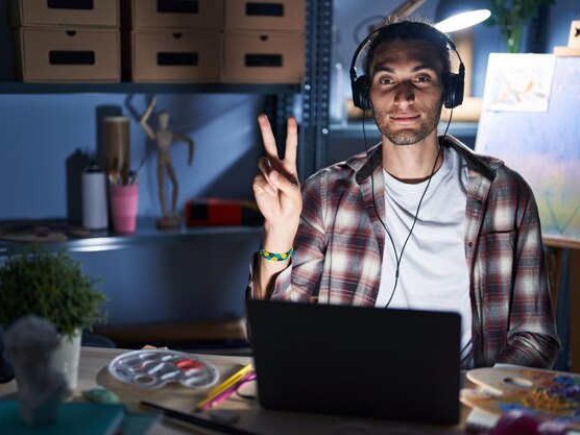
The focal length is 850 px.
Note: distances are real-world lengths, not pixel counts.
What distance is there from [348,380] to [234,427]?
178mm

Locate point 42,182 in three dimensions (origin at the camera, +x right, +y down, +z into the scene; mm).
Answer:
(-817, -117, 2792)

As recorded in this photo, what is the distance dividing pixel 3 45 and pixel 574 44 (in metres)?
1.75

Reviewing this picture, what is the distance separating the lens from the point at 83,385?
1352 mm

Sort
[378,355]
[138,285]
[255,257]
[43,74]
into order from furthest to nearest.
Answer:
1. [138,285]
2. [43,74]
3. [255,257]
4. [378,355]

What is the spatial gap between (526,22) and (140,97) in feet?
4.61

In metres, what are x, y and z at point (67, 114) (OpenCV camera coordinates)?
(-0.73, -0.34, 2.79)

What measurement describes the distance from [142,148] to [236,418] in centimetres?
182

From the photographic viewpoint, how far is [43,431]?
1.08 meters

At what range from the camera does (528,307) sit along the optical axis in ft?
5.79

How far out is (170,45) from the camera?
8.35 feet

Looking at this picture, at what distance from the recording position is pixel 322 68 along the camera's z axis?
2817 mm

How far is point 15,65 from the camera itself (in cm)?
256

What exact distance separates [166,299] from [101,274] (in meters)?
0.25

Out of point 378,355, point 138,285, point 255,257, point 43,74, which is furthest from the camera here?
point 138,285

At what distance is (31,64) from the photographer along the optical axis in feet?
7.86

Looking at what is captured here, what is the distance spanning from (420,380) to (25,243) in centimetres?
157

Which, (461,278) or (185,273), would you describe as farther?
(185,273)

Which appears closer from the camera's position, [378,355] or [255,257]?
[378,355]

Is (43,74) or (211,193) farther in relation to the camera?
(211,193)

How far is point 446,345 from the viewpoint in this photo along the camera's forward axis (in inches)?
44.8

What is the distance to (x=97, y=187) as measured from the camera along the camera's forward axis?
2.64 metres

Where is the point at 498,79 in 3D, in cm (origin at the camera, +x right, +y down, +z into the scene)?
(65, -43, 265)
